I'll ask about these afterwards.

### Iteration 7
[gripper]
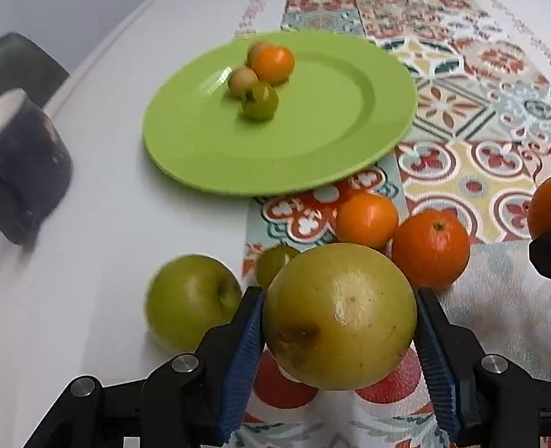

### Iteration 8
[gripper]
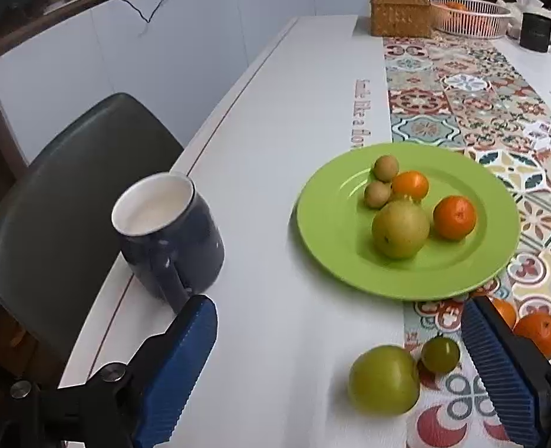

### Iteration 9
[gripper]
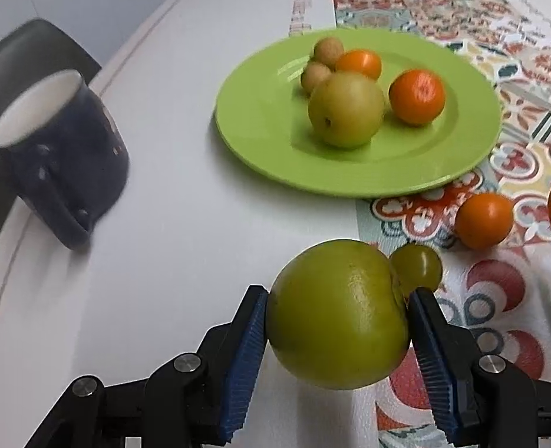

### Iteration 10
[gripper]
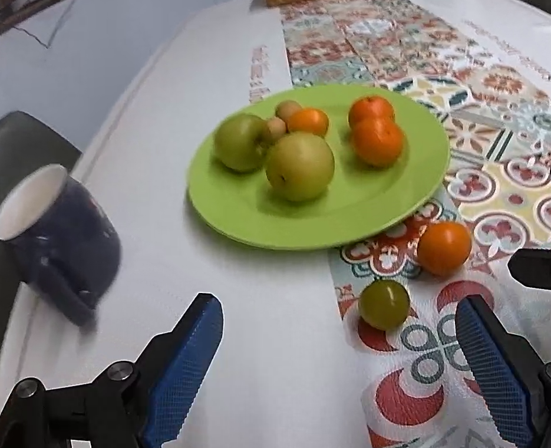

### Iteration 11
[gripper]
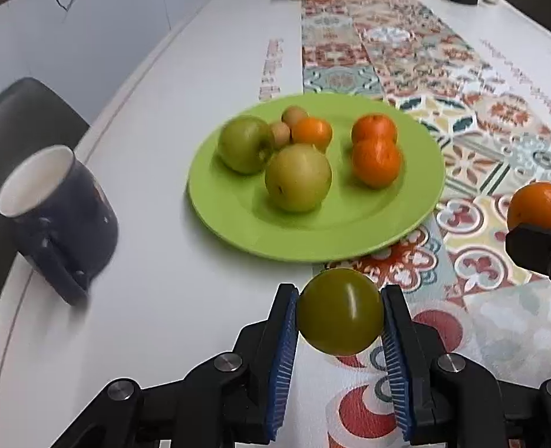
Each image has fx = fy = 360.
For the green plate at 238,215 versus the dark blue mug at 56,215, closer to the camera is the dark blue mug.
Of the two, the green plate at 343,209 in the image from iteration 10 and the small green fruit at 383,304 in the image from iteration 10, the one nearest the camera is the small green fruit.
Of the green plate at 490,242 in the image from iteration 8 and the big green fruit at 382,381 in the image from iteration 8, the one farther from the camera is the green plate.
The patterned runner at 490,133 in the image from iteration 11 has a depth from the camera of 330 mm.
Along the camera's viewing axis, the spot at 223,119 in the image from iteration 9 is 252 mm out.
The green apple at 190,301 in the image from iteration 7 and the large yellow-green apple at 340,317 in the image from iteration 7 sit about 80 mm from each other.
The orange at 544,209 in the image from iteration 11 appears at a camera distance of 112 mm.
